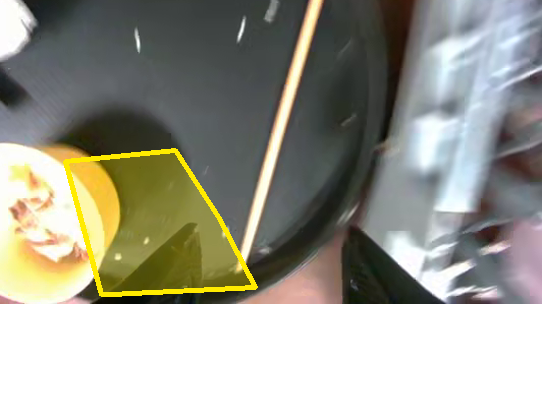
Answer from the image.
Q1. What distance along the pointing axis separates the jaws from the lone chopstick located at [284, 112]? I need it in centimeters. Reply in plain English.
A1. 16.6 centimetres in the pointing direction.

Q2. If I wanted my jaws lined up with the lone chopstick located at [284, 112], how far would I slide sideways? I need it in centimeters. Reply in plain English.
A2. Should be 1.3 centimetres to the right.

